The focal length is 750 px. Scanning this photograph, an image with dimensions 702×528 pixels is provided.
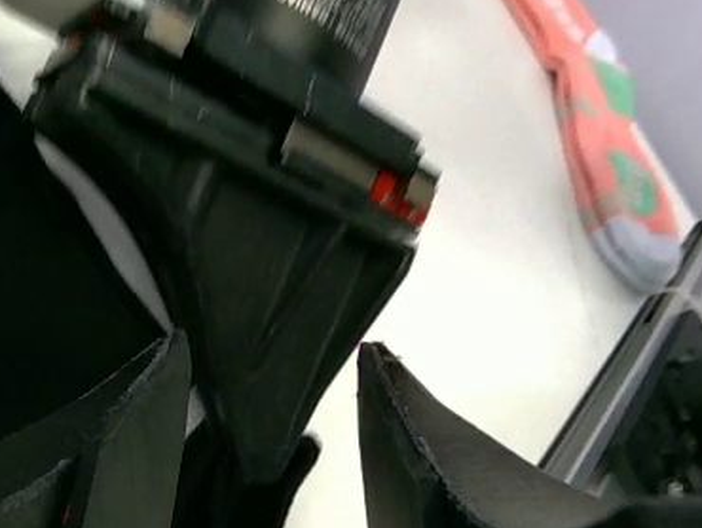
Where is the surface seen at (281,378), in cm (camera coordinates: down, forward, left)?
(3.1, 20.0, 1.9)

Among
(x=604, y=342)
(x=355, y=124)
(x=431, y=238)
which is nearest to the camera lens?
(x=355, y=124)

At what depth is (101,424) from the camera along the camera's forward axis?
0.094m

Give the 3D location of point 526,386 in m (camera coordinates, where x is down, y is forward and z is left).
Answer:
(0.061, 0.376, -0.087)

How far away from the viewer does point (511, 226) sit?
43.1cm

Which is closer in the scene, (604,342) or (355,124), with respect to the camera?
(355,124)

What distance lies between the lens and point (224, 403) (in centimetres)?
19.3

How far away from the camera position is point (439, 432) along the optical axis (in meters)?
0.097

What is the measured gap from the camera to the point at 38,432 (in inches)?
3.59

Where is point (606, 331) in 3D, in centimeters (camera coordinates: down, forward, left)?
(4.1, 45.8, -15.3)

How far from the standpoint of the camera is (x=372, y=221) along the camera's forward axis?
19.5 centimetres

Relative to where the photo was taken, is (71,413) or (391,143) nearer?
(71,413)

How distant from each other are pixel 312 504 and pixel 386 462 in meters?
0.169

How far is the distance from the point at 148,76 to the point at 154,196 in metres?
0.027

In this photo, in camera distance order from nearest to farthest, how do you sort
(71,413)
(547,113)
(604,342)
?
(71,413) < (604,342) < (547,113)

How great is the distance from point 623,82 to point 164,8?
52.6cm

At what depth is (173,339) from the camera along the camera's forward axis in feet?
0.453

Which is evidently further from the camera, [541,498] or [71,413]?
[71,413]

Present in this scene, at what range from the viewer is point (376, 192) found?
0.640 feet

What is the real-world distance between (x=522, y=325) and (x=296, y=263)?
228 millimetres

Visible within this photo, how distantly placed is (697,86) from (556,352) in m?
0.368

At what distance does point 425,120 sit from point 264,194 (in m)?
0.247

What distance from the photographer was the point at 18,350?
7.93 inches
